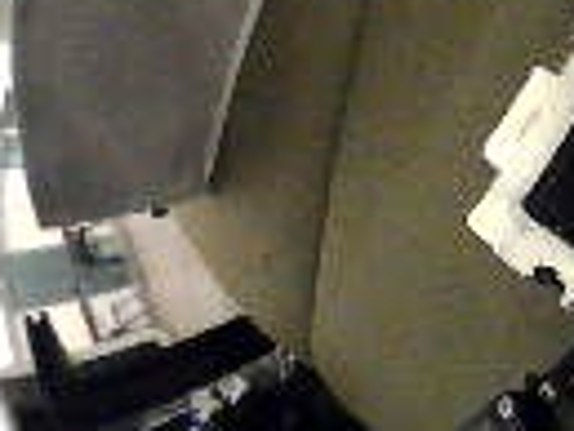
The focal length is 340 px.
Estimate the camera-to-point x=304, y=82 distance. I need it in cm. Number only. 21.3
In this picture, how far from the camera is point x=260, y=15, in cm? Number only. 23.9
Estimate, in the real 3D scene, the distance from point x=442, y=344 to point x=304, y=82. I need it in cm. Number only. 18.1
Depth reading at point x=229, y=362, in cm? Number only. 45.8
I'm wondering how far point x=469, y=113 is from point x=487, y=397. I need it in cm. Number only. 16.5
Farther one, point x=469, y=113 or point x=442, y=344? point x=442, y=344
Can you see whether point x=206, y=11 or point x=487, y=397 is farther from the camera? point x=206, y=11
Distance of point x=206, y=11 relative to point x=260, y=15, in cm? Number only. 5.0
